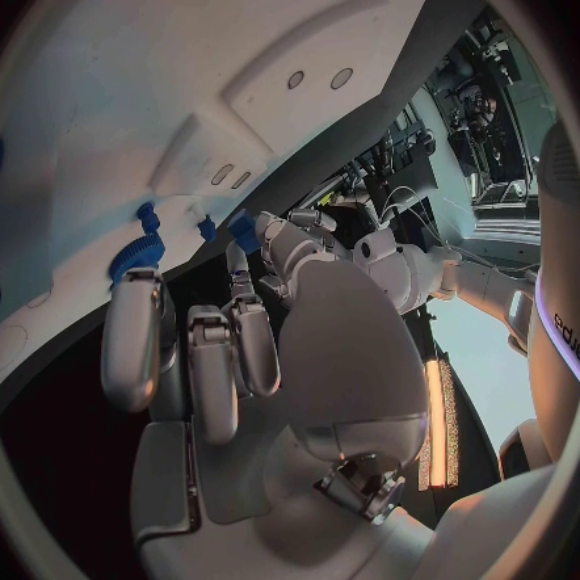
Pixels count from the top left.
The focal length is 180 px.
Depth to pixel (433,360), please.
[a] 34 cm
[b] 51 cm
-> [b] 51 cm
Which is closer to where the photo was taken from, pixel (310,135) or pixel (202,185)?
[a] pixel (202,185)
[b] pixel (310,135)
-> [a] pixel (202,185)
How far would I have to move to get from pixel (433,360) to pixel (225,162) in a straight line?
[a] 36 cm
[b] 157 cm
[c] 75 cm
-> [c] 75 cm
Depth order question: does pixel (230,190) come after pixel (291,92) going away from the camera?
[a] No
[b] Yes
-> [b] Yes
What is the depth value of pixel (160,135)?
[a] 2 cm
[b] 6 cm
[c] 4 cm
-> [b] 6 cm
How far into the scene is pixel (225,162), counting from the camera?
[a] 6 cm
[b] 12 cm
[c] 3 cm
[d] 24 cm
-> [b] 12 cm
